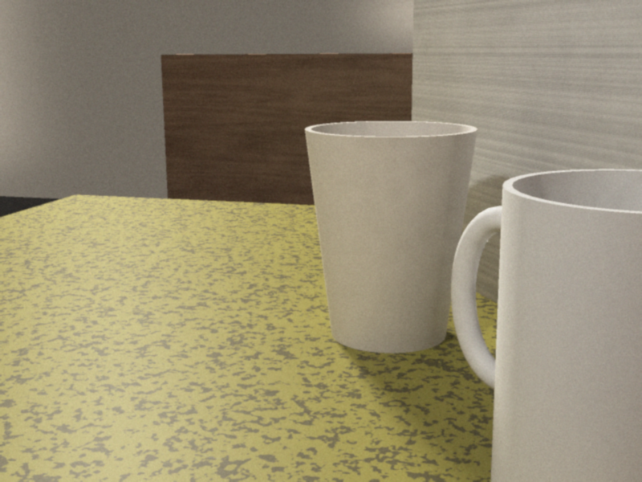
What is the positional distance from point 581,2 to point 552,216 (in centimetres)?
21.3

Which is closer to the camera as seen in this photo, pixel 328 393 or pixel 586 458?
pixel 586 458

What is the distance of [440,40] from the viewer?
1.870ft

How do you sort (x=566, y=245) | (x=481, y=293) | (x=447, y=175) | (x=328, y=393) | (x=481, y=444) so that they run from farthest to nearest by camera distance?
(x=481, y=293), (x=447, y=175), (x=328, y=393), (x=481, y=444), (x=566, y=245)

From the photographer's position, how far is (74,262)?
63.6cm

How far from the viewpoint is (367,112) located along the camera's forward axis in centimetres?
107.3

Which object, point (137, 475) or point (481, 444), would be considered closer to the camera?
point (137, 475)

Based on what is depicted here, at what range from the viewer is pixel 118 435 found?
350 mm

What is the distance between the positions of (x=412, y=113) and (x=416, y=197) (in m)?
0.218

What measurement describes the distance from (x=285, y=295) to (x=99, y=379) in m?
0.164

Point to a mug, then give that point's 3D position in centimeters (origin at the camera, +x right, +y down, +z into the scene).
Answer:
(561, 325), at (7.2, 2.5, 25.7)

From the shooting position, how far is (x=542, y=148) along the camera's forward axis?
1.534 feet

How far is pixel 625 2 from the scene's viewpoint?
0.394m

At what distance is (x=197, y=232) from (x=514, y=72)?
1.117 ft

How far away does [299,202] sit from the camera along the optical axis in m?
1.124

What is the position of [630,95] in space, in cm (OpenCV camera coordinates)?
(14.4, -6.7, 39.6)

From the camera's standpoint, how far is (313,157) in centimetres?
43.6

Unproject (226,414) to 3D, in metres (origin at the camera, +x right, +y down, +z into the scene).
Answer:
(-0.041, 0.075, 0.370)
